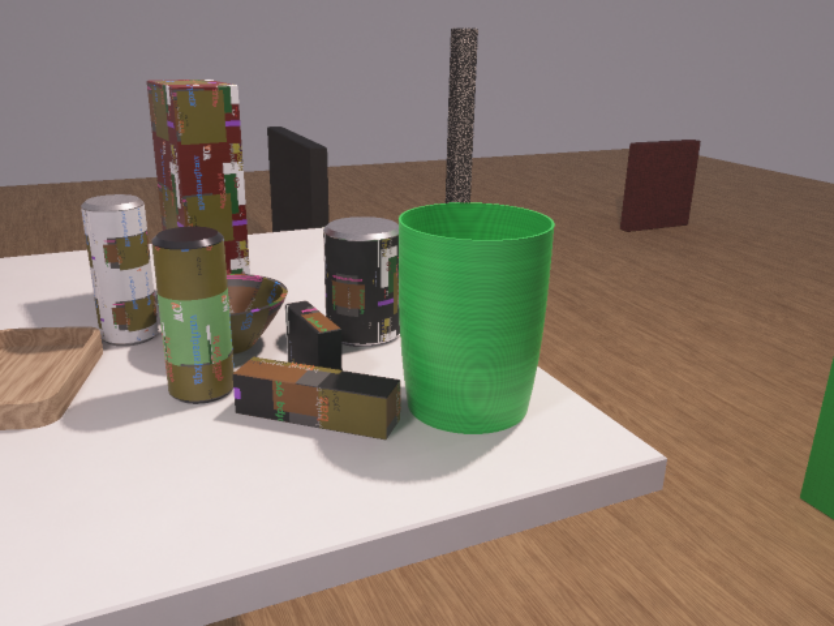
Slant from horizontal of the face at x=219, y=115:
90°
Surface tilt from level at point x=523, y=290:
89°
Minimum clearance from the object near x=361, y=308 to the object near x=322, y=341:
4.2 cm
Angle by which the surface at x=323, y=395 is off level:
89°
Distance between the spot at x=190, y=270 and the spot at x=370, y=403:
16.6 cm
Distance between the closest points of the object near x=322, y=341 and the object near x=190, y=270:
5.4 cm
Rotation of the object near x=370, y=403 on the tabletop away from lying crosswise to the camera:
17°
